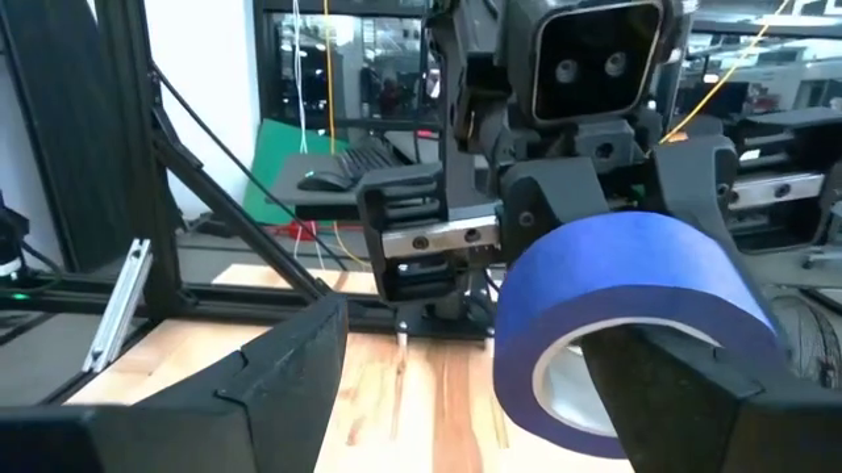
- Is the target, the blue tape roll at (626, 268), left or right of where the fingers are?
= right
- Please tell me the depth of the blue tape roll at (626, 268) as seen from the camera. [cm]
= 8.3
- Given the wrist camera frame, should the end effector be moved up or down to point directly at the blue tape roll at (626, 268)?
= up
